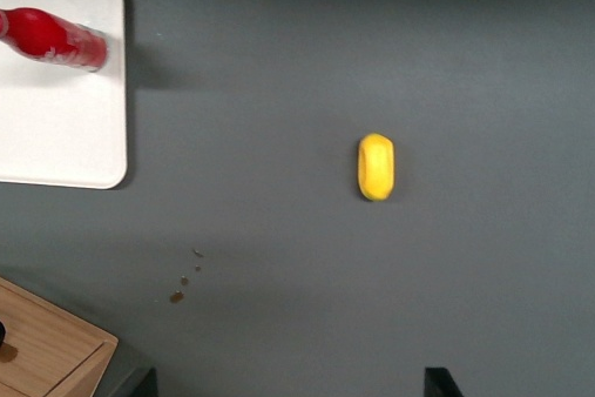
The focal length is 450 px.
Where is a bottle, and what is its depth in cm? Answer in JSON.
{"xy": [36, 35], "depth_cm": 44.8}
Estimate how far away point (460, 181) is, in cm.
59.5
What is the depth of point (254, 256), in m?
0.624
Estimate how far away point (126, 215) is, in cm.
61.7
